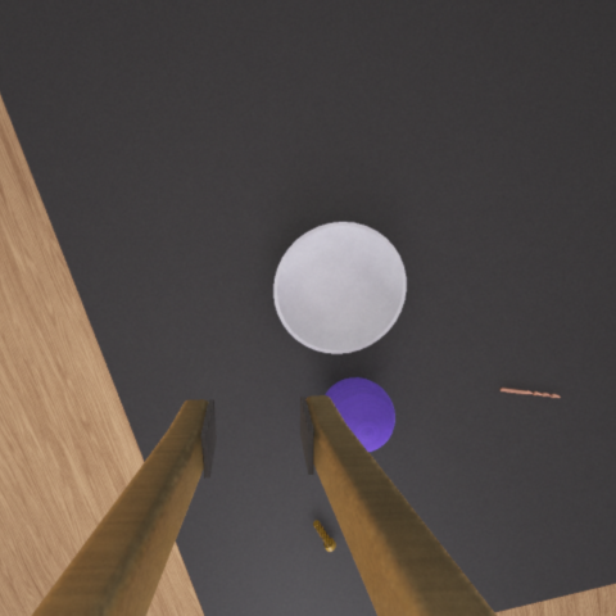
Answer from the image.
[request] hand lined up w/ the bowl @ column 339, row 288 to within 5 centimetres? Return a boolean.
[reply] false
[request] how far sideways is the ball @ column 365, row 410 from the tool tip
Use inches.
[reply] Best guess: 3.6 inches right.
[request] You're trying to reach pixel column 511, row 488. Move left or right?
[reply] Right, that's it.
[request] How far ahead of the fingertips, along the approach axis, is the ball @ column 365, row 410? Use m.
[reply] Estimated 0.169 metres.
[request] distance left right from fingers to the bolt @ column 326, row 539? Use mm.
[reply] Maybe 74 millimetres right.
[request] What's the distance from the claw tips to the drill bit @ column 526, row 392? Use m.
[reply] Distance is 0.373 metres.
